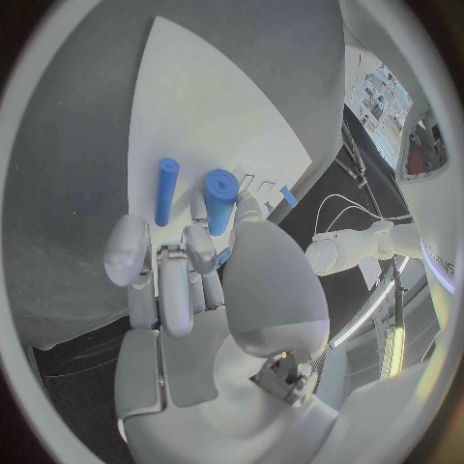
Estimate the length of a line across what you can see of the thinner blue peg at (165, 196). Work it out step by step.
True size ≈ 4.8 cm
Edge pixels: (162, 226), (170, 158)
Size in pixels = √((170 - 162)² + (226 - 158)²) = 68 px
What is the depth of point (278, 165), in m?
0.188
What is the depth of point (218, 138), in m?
0.095
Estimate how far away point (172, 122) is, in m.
0.065
